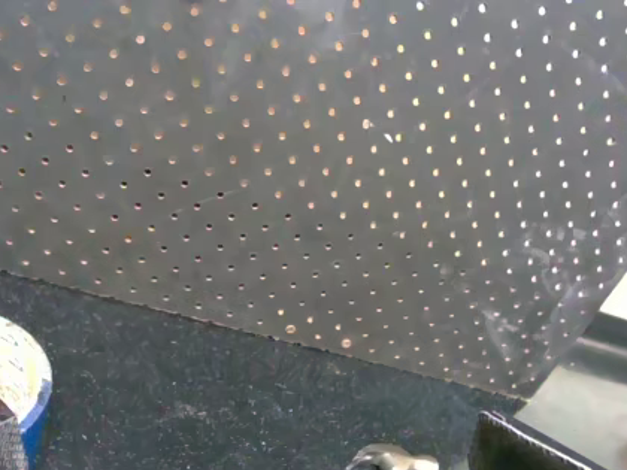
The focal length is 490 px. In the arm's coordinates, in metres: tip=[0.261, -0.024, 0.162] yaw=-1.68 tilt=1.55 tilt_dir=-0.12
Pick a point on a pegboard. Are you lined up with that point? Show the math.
Pegboard: pixel (367, 179)
Where the gripper would land if lowered vertically: below the picture
Error right in the picture ≈ 0.086 m
Error up in the picture ≈ 0.258 m
Picture right, in the arm's axes = (cos(yaw), sin(yaw)) = (cos(-1.68), sin(-1.68)) = (-0.109, -0.994)
Picture up, in the arm's axes = (-sin(yaw), cos(yaw)) = (0.994, -0.109)
Move = error right × picture right + error up × picture up = 0.086 × (-0.109, -0.994) + 0.258 × (0.994, -0.109) = (0.247, -0.114) m
New position = tip + move = (0.261, -0.024) + (0.247, -0.114) = (0.508, -0.138) m
Distance to move = √(0.247² + (-0.114)²) = 0.272 m
Lined up (within 0.02 m)? 0.272 ≥ 0.02, so no
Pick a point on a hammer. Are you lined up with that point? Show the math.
Hammer: pixel (385, 455)
Where the gripper would land if lowered vertically: below the picture
Error right in the picture ≈ 0.146 m
Error up in the picture ≈ 0.146 m
Picture right, in the arm's axes = (cos(yaw), sin(yaw)) = (cos(-1.68), sin(-1.68)) = (-0.109, -0.994)
Picture up, in the arm's axes = (-sin(yaw), cos(yaw)) = (0.994, -0.109)
Move = error right × picture right + error up × picture up = 0.146 × (-0.109, -0.994) + 0.146 × (0.994, -0.109) = (0.129, -0.161) m
New position = tip + move = (0.261, -0.024) + (0.129, -0.161) = (0.390, -0.185) m
Distance to move = √(0.129² + (-0.161)²) = 0.206 m
Lined up (within 0.02 m)? 0.206 ≥ 0.02, so no
